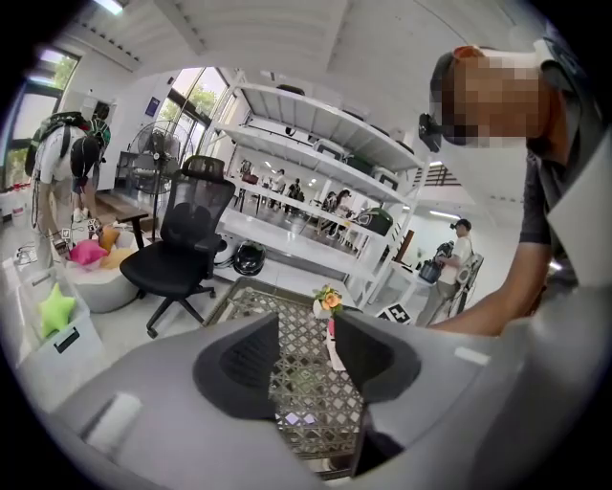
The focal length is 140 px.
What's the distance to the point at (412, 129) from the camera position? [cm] 145.0 cm
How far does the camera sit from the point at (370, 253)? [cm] 183.0 cm
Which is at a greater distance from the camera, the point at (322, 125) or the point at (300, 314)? the point at (322, 125)
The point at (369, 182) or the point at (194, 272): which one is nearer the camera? the point at (194, 272)
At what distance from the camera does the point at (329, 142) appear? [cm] 119.0 cm
